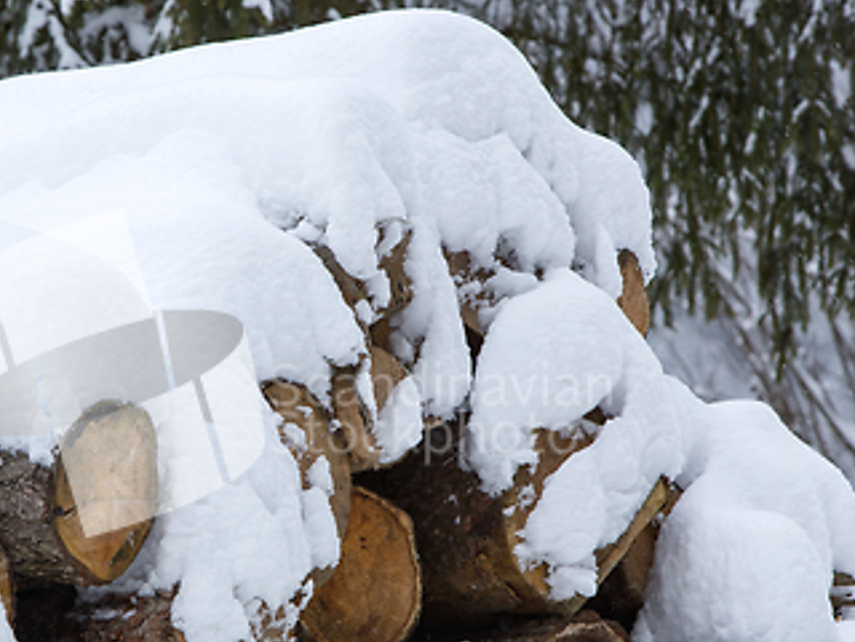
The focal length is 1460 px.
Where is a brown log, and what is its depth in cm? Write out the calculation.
Pixel: (487, 530)
Endpoints: (359, 480), (629, 544)
Span in pixels = √((629 − 359)² + (544 − 480)²) = 277 px
Actual span ≈ 47.8 cm
Depth = focal length × actual span / span in pixels = 1460 × 47.8 / 277 = 251.9 cm
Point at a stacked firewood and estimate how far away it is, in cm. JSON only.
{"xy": [134, 640], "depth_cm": 206.8}
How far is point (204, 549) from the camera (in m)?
2.035
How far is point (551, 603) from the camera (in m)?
2.491
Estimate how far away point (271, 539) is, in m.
2.057
